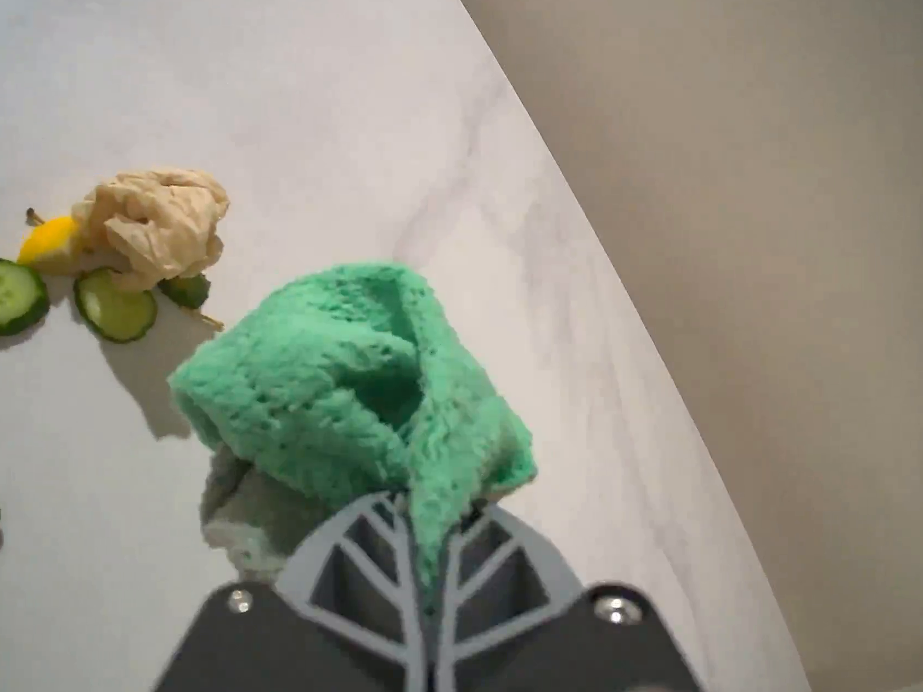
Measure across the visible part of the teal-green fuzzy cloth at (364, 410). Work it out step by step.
Actual size ≈ 4.8 cm
Endpoints: (299, 493), (444, 311)
Size in pixels = √((444 - 299)² + (493 - 311)²) = 233 px
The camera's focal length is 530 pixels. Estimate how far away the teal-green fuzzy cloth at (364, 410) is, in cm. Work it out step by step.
Depth = focal length × actual size / size in pixels = 530 × 4.8 / 233 = 10.9 cm
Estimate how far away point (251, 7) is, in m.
0.343
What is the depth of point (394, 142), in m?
0.414
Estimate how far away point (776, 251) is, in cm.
79.2
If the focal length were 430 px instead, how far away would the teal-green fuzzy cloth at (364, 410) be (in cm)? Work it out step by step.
Depth = focal length × actual size / size in pixels = 430 × 4.8 / 233 = 8.9 cm
